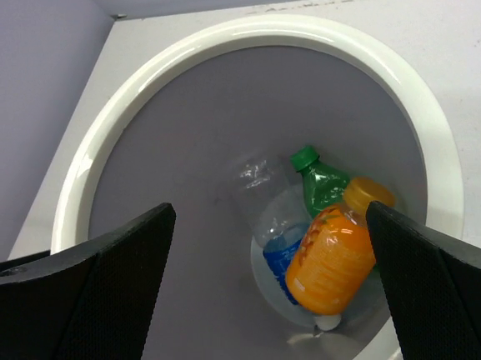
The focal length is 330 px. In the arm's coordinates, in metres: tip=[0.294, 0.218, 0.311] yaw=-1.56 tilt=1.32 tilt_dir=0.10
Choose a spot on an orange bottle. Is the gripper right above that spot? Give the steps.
Orange bottle: pixel (345, 238)
Where the gripper would land: (357, 274)
Gap right in the image ≈ 0.015 m (measured in the arm's xy plane; from this camera angle, the point appears left of the landing spot)
Gap up in the image ≈ 0.008 m
Image right, in the arm's axes = (cos(yaw), sin(yaw)) = (cos(-1.56), sin(-1.56)) = (0.011, -1.000)
Image up, in the arm's axes = (-sin(yaw), cos(yaw)) = (1.000, 0.011)
Move = gap right × image right + gap up × image up = 0.015 × (0.011, -1.000) + 0.008 × (1.000, 0.011) = (0.008, -0.015) m
Target = tip + move = (0.294, 0.218) + (0.008, -0.015) = (0.302, 0.203) m
Distance to move = √(0.008² + (-0.015)²) = 0.017 m
Lined up (within 0.02 m)? 0.017 < 0.02, so yes
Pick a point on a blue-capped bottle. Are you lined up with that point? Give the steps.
Blue-capped bottle: pixel (277, 217)
Where the gripper would land: (357, 274)
Gap right in the image ≈ -0.066 m
Gap up in the image ≈ 0.051 m
Image right, in the arm's axes = (cos(yaw), sin(yaw)) = (cos(-1.56), sin(-1.56)) = (0.011, -1.000)
Image up, in the arm's axes = (-sin(yaw), cos(yaw)) = (1.000, 0.011)
Move = gap right × image right + gap up × image up = -0.066 × (0.011, -1.000) + 0.051 × (1.000, 0.011) = (0.050, 0.067) m
Target = tip + move = (0.294, 0.218) + (0.050, 0.067) = (0.344, 0.285) m
Distance to move = √(0.050² + 0.067²) = 0.084 m
Lined up (within 0.02 m)? 0.084 ≥ 0.02, so no
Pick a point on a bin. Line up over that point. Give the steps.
Bin: pixel (277, 84)
Where the gripper would land: (357, 274)
Gap right in the image ≈ -0.022 m
Gap up in the image ≈ 0.127 m
Image right, in the arm's axes = (cos(yaw), sin(yaw)) = (cos(-1.56), sin(-1.56)) = (0.011, -1.000)
Image up, in the arm's axes = (-sin(yaw), cos(yaw)) = (1.000, 0.011)
Move = gap right × image right + gap up × image up = -0.022 × (0.011, -1.000) + 0.127 × (1.000, 0.011) = (0.127, 0.023) m
Target = tip + move = (0.294, 0.218) + (0.127, 0.023) = (0.421, 0.241) m
Distance to move = √(0.127² + 0.023²) = 0.129 m
Already lined up (within 0.02 m)? 0.129 ≥ 0.02, so no
